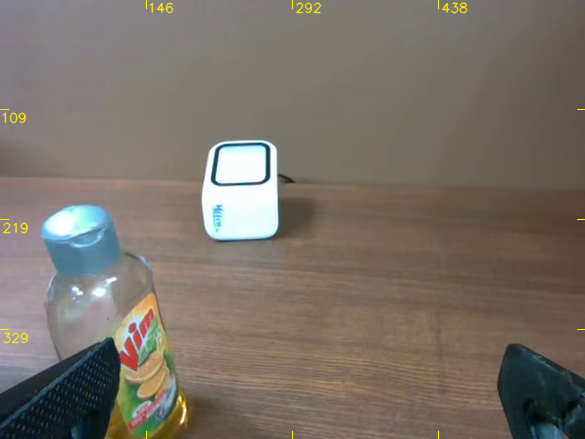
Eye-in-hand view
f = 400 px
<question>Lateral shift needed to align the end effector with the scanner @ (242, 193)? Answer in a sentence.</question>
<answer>The off-center distance of the scanner @ (242, 193) from the gripper centerline is 8.2 cm left.</answer>
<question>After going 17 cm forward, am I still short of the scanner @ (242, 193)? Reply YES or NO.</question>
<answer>YES</answer>
